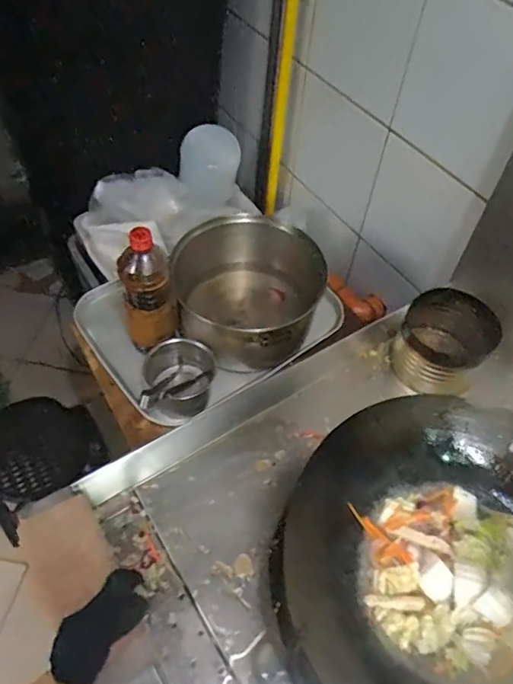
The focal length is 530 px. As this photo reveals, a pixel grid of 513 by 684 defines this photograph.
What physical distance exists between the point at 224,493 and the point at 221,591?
13.5 cm

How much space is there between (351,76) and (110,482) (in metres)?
1.098

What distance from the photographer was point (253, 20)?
1.338 meters

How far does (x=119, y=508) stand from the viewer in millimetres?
786

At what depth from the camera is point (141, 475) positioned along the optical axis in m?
0.813

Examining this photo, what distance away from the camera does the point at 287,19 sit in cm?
120.8

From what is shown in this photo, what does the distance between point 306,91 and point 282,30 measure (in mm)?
143

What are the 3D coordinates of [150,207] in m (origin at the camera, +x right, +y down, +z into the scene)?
(-0.254, -0.322, 1.277)

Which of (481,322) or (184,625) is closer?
(184,625)

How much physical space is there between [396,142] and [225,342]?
0.688 metres

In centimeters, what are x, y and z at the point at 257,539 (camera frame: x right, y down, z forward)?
(0.2, 28.3, 76.4)

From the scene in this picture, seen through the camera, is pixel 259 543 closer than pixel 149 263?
Yes

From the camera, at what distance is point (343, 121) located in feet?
4.269

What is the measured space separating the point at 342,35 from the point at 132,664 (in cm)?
128.9

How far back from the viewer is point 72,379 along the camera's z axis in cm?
177.0

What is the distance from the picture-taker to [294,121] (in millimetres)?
1366

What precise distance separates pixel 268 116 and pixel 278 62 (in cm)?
23.3

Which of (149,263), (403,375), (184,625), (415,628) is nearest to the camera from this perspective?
(415,628)

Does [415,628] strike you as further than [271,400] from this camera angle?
No

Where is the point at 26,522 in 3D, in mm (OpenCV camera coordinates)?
(-601, 472, 1392)

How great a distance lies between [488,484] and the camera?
0.737 metres

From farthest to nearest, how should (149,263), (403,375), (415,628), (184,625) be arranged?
(403,375), (149,263), (184,625), (415,628)

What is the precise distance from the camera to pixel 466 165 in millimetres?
1591
